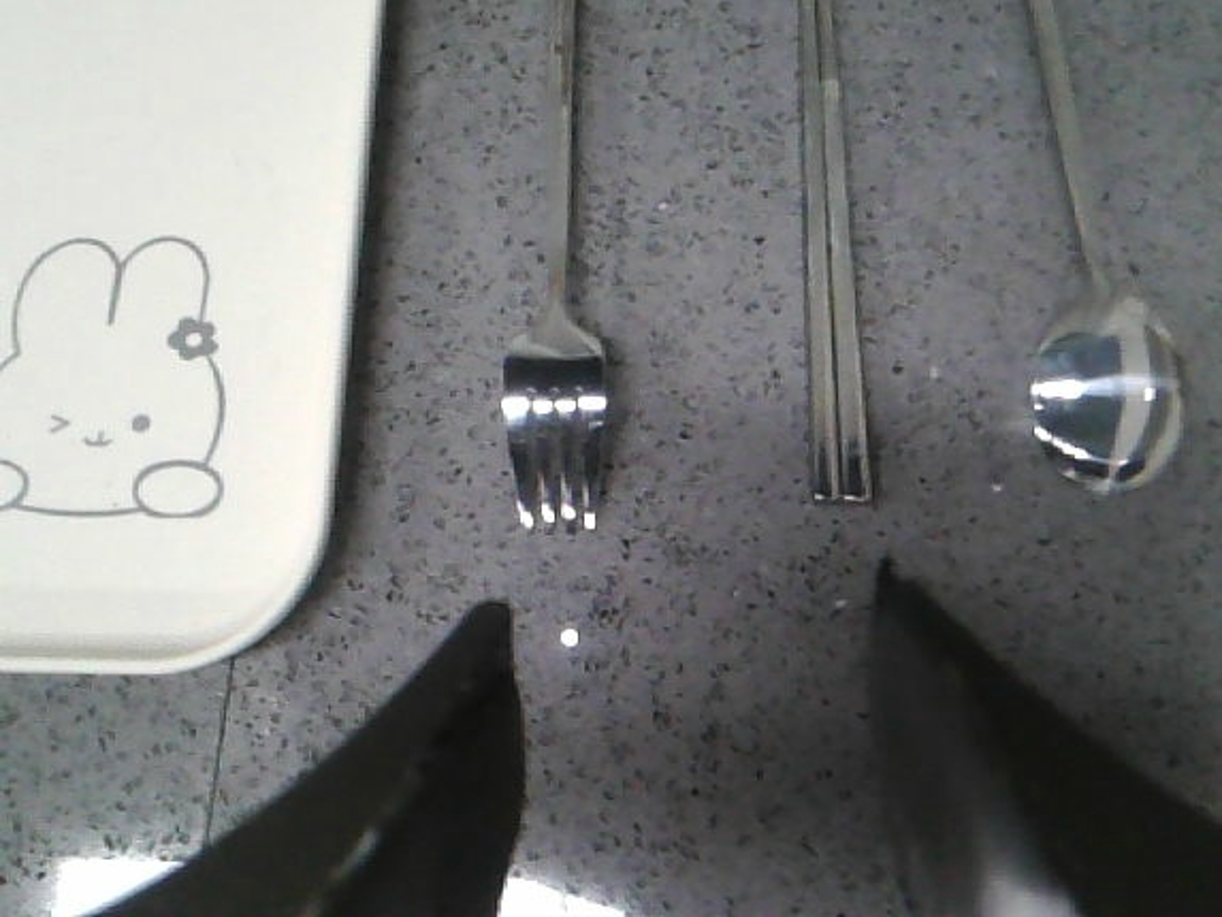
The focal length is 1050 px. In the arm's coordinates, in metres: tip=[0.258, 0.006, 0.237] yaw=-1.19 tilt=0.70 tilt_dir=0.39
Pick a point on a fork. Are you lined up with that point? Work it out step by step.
Fork: at (557, 361)
Where the gripper would land, going straight down: (708, 715)
Gap right in the image ≈ -0.034 m
Gap up in the image ≈ 0.082 m
Image right, in the arm's axes = (cos(yaw), sin(yaw)) = (cos(-1.19), sin(-1.19)) = (0.372, -0.928)
Image up, in the arm's axes = (-sin(yaw), cos(yaw)) = (0.928, 0.372)
Move = gap right × image right + gap up × image up = -0.034 × (0.372, -0.928) + 0.082 × (0.928, 0.372) = (0.063, 0.062) m
Target = tip + move = (0.258, 0.006) + (0.063, 0.062) = (0.321, 0.068) m
Distance to move = √(0.063² + 0.062²) = 0.088 m
Lined up (within 0.02 m)? 0.088 ≥ 0.02, so no
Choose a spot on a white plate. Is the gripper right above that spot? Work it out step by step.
White plate: at (193, 33)
Where the gripper would land, going straight down: (708, 715)
Gap right in the image ≈ -0.136 m
Gap up in the image ≈ 0.180 m
Image right, in the arm's axes = (cos(yaw), sin(yaw)) = (cos(-1.19), sin(-1.19)) = (0.372, -0.928)
Image up, in the arm's axes = (-sin(yaw), cos(yaw)) = (0.928, 0.372)
Move = gap right × image right + gap up × image up = -0.136 × (0.372, -0.928) + 0.180 × (0.928, 0.372) = (0.116, 0.193) m
Target = tip + move = (0.258, 0.006) + (0.116, 0.193) = (0.374, 0.199) m
Distance to move = √(0.116² + 0.193²) = 0.225 m
Lined up (within 0.02 m)? 0.225 ≥ 0.02, so no
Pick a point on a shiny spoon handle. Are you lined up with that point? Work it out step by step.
Shiny spoon handle: at (1046, 9)
Where the gripper would land, going straight down: (708, 715)
Gap right in the image ≈ 0.098 m
Gap up in the image ≈ 0.185 m
Image right, in the arm's axes = (cos(yaw), sin(yaw)) = (cos(-1.19), sin(-1.19)) = (0.372, -0.928)
Image up, in the arm's axes = (-sin(yaw), cos(yaw)) = (0.928, 0.372)
Move = gap right × image right + gap up × image up = 0.098 × (0.372, -0.928) + 0.185 × (0.928, 0.372) = (0.208, -0.022) m
Target = tip + move = (0.258, 0.006) + (0.208, -0.022) = (0.466, -0.016) m
Distance to move = √(0.208² + (-0.022)²) = 0.209 m
Lined up (within 0.02 m)? 0.209 ≥ 0.02, so no
